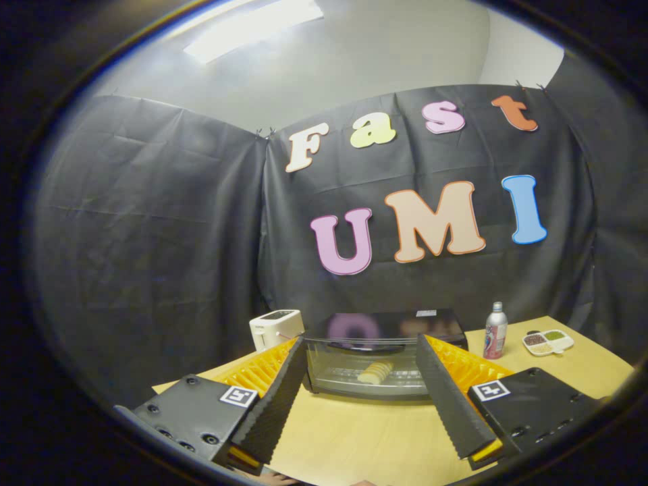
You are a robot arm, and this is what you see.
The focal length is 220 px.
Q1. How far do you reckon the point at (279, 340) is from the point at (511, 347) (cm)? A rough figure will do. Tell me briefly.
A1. Best guess: 74 centimetres.

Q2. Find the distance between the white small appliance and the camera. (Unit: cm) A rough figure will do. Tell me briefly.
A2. Estimated at 65 centimetres.

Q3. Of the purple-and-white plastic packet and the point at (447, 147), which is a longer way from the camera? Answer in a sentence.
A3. I can't spot any purple-and-white plastic packet.

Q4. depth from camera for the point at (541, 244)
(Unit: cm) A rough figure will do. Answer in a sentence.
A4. The depth is 53 centimetres.

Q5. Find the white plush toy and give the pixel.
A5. No white plush toy in view, so I can't say.

